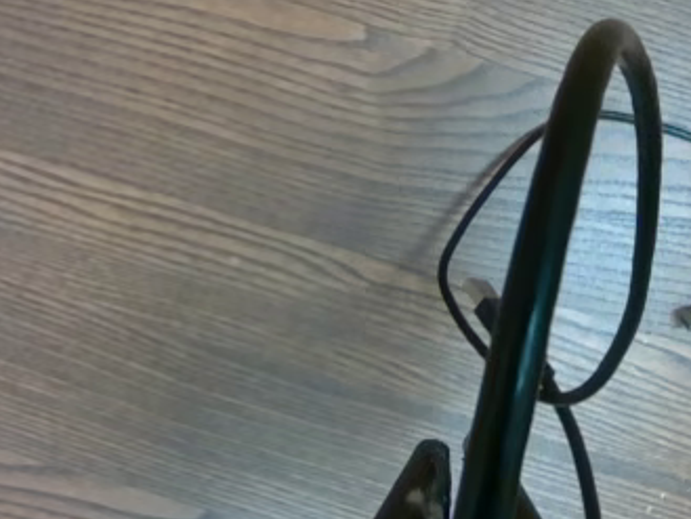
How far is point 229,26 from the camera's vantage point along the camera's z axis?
38.9 centimetres

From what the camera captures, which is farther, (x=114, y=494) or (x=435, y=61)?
(x=114, y=494)

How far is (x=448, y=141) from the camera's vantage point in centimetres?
37.2

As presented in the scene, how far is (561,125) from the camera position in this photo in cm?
7.7

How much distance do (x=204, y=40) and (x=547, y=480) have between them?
0.309m

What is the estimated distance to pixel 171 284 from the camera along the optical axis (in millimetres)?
399

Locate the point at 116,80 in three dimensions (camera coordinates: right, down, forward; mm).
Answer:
(-123, -99, 399)

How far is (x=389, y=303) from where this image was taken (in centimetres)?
38.1

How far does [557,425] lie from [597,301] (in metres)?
0.073

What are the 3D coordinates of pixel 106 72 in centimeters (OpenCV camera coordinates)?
(-12.9, -10.3, 40.0)

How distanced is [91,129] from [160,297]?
100 millimetres

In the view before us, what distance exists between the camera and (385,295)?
38.1 cm

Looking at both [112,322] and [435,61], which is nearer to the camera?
[435,61]

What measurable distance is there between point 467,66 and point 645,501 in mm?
263

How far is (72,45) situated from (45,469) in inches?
9.25

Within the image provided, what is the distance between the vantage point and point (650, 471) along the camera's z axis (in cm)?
36.2

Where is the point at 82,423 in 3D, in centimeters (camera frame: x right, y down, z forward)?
(-14.1, 9.0, 41.0)

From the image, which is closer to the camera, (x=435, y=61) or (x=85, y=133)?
(x=435, y=61)

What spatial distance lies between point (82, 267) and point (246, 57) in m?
0.147

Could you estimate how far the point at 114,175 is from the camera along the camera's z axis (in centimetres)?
40.1

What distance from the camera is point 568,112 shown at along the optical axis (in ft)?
0.255
